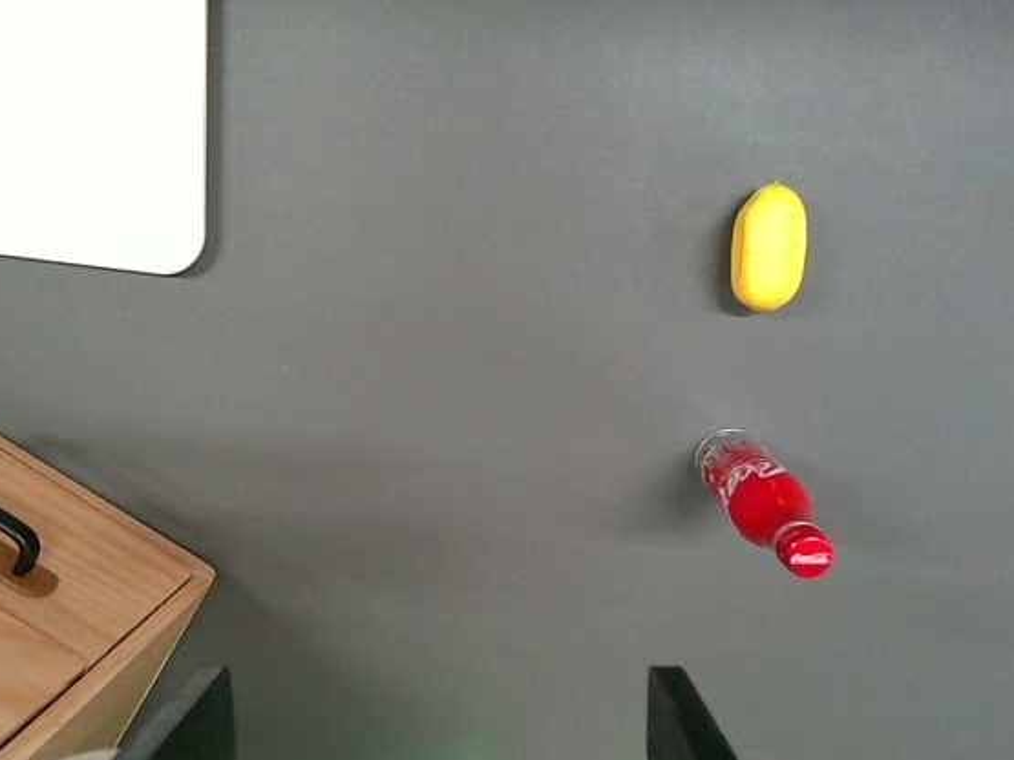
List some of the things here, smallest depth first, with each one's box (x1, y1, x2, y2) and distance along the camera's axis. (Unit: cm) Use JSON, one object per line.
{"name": "red Coca-Cola bottle", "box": [696, 428, 833, 577], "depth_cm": 43.5}
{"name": "yellow mango", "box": [731, 181, 808, 311], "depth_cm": 47.8}

